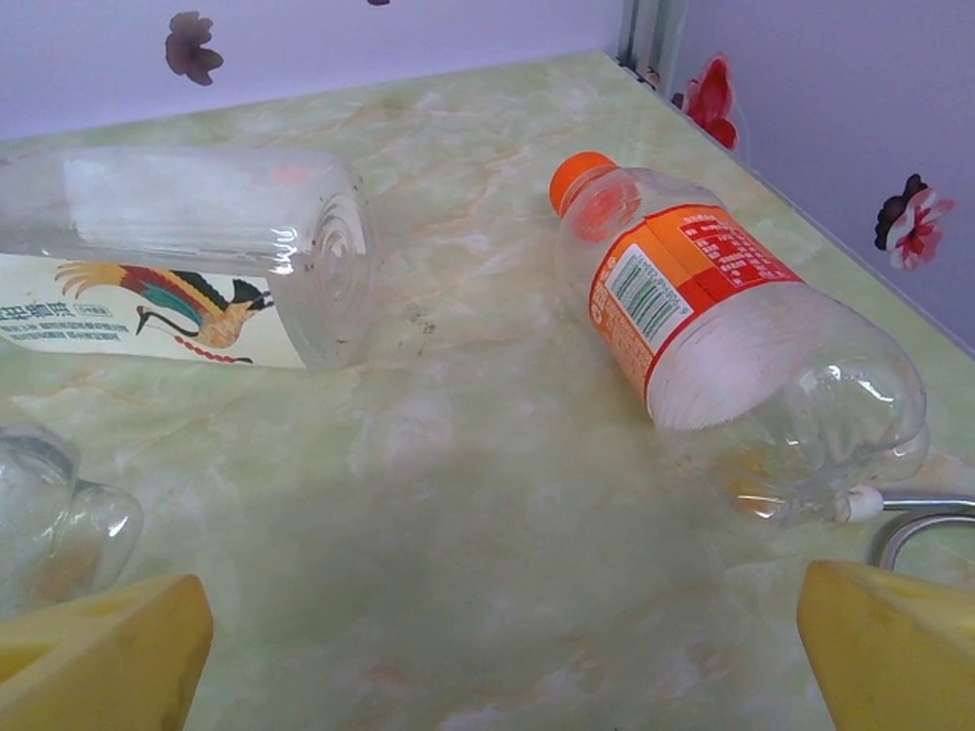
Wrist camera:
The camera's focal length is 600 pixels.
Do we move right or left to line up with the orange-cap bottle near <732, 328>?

right

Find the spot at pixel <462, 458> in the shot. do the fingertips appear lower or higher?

lower

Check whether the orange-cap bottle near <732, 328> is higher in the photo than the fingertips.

yes

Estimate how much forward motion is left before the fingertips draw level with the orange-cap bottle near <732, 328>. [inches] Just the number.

2.7

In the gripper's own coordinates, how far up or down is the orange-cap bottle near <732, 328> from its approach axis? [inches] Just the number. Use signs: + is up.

0.7

